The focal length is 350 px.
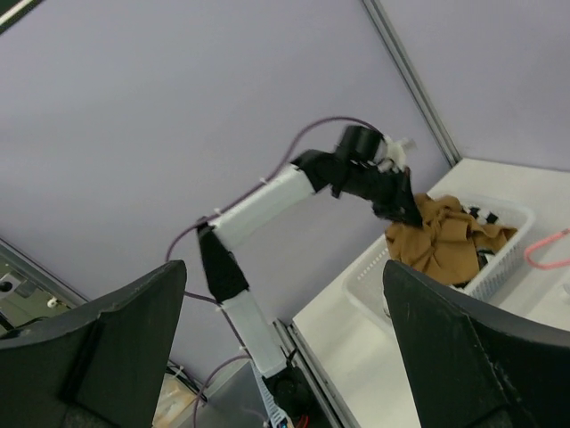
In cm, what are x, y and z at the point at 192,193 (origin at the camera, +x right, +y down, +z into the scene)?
(-23.8, -5.9, 86.7)

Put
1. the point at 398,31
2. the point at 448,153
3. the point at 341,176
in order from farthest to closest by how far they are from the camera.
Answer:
the point at 448,153 → the point at 398,31 → the point at 341,176

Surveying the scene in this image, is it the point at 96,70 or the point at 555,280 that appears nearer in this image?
the point at 555,280

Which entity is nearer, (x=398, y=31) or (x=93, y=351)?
(x=93, y=351)

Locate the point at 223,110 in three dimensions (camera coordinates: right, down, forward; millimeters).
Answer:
(-155, -259, 837)

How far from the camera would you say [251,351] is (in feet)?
2.133

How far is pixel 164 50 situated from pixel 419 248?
68.5 cm

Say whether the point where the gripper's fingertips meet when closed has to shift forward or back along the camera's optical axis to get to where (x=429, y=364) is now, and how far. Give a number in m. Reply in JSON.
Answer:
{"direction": "back", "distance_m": 0.048}

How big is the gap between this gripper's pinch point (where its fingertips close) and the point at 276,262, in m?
0.851

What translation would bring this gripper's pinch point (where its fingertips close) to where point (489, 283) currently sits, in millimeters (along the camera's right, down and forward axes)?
(366, 100, 478)

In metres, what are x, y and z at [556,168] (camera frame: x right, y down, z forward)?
(0.620, -0.113, 0.798)

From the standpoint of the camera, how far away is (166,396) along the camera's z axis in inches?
38.75

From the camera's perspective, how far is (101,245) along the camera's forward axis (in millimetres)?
828

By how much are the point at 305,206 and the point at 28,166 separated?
655 mm

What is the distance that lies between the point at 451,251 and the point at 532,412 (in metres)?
0.657

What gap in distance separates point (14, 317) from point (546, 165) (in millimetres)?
1295

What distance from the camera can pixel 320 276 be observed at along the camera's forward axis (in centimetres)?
105.3

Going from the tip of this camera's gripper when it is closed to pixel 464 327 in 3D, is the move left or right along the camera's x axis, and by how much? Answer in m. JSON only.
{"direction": "right", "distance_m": 0.043}

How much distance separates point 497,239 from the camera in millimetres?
643

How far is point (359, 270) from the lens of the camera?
0.821 m

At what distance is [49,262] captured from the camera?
801mm

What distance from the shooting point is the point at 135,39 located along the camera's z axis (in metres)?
0.740

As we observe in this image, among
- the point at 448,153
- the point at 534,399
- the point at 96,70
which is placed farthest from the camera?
the point at 448,153

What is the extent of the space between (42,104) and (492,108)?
1.001 meters

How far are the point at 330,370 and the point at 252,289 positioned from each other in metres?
0.319

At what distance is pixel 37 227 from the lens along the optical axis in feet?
2.543

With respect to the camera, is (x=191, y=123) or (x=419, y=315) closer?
(x=419, y=315)
